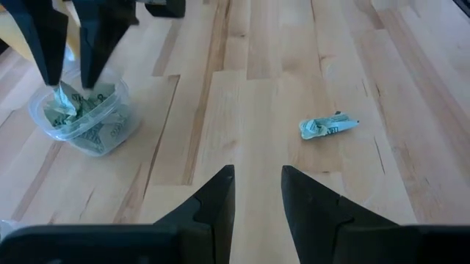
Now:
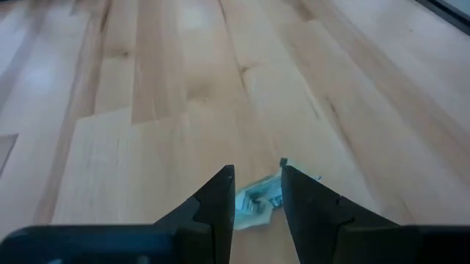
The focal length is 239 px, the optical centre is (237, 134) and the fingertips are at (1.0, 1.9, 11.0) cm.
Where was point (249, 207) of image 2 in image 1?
[314, 128]
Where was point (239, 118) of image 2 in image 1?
[314, 87]
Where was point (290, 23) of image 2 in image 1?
[364, 29]
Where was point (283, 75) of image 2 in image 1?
[349, 66]
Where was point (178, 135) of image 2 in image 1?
[275, 91]
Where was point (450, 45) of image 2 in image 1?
out of view
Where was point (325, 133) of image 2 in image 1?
[369, 104]
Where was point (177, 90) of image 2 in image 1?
[276, 64]
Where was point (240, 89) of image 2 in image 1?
[318, 70]
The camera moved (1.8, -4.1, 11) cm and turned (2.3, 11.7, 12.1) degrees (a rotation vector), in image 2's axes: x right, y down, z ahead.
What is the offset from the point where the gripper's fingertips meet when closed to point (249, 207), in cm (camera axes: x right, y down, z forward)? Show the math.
Match in image 1: (314, 128)
Lens distortion: small
Corrected for the turn = (314, 128) rotated by (-2.3, -11.7, -12.1) degrees = (261, 127)
Disparity in y = 127 - 207 = -80 px
Pixels from centre = 127 - 134 = -7 px
Depth = (focal length * move down - pixels from centre * move ahead) / disparity = (239 * (-4.1) - (-7) * 11) / (-80) = (-979.9 - (-77)) / (-80) = -902.9 / (-80) = 11.3 cm
Right of the camera = (x - centre x) * depth / focal length = (249 - 237) * 11.3 / 239 = 0.6 cm
Down from the camera = (y - centre y) * depth / focal length = (207 - 134) * 11.3 / 239 = 3.5 cm
Offset = (right, down, depth) - fingertips = (0.6, 3.5, 11.3) - (1.0, 1.9, 11.0) = (-0.4, 1.6, 0.3) cm
If I closed now, would that point be between the fingertips? maybe
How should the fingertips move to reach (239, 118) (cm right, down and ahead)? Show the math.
Match in image 1: (314, 87)
Lens distortion: small
Corrected for the turn = (314, 87) rotated by (-2.3, -11.7, -12.1) degrees = (253, 89)
Disparity in y = 89 - 118 = -29 px
Pixels from centre = 89 - 134 = -45 px
Depth = (focal length * move down - pixels from centre * move ahead) / disparity = (239 * (-4.1) - (-45) * 11) / (-29) = (-979.9 - (-495)) / (-29) = -484.9 / (-29) = 16.7 cm
Right of the camera = (x - centre x) * depth / focal length = (239 - 237) * 16.7 / 239 = 0.1 cm
Down from the camera = (y - centre y) * depth / focal length = (118 - 134) * 16.7 / 239 = -1.1 cm
Offset = (right, down, depth) - fingertips = (0.1, -1.1, 16.7) - (1.0, 1.9, 11.0) = (-0.9, -3.0, 5.7) cm
If I closed now, would that point be between the fingertips? no
